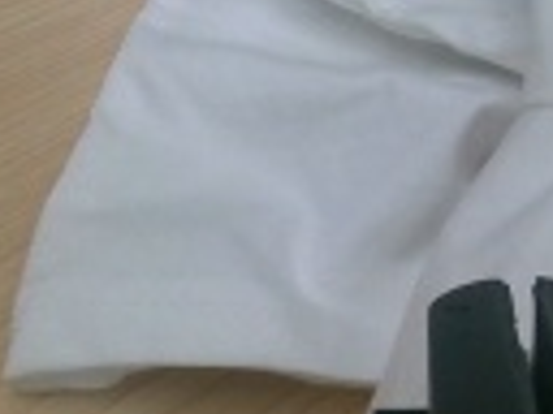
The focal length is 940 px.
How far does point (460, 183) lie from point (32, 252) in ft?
0.279

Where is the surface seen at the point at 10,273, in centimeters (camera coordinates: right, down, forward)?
(-5.0, 1.3, 19.0)

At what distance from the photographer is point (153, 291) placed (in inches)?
7.04

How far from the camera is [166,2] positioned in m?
0.233

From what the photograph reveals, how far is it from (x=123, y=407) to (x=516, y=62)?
0.111m

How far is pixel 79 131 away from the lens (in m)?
0.214

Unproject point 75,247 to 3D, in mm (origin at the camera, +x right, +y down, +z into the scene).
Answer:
(-38, 8, 188)

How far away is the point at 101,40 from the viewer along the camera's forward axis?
233mm

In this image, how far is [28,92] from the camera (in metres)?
0.222

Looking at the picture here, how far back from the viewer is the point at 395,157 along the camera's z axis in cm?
19.8

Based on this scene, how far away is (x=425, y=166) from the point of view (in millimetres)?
195

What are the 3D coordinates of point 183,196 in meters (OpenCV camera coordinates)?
(-0.018, -0.002, 0.195)

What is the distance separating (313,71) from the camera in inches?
8.49

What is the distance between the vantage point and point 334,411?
0.551ft

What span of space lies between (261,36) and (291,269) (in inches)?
2.66
